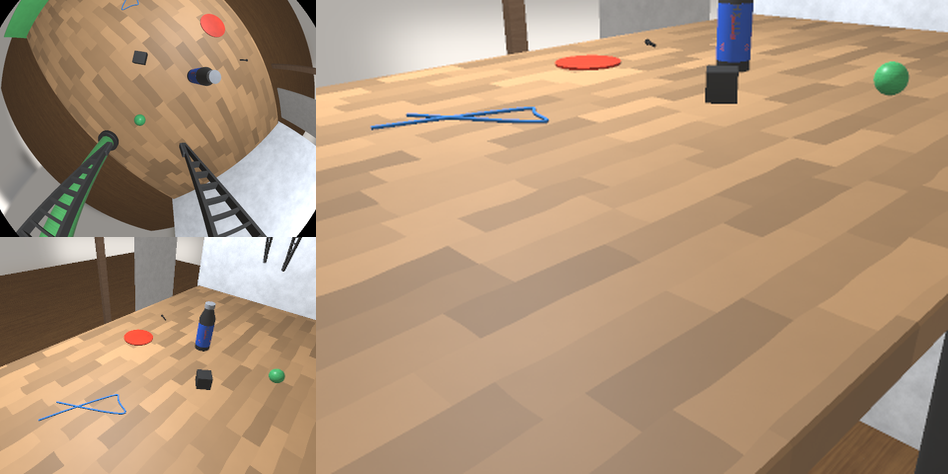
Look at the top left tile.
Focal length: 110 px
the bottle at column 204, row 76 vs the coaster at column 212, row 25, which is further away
The farther one is the coaster.
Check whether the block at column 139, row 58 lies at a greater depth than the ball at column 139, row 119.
No.
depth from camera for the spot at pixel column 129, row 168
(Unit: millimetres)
That's 500 mm.
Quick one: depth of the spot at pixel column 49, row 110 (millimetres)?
Close to 1379 mm.
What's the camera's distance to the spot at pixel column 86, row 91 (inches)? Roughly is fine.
The spot at pixel column 86, row 91 sits about 14 in away.
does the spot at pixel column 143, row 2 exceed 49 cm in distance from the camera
No.
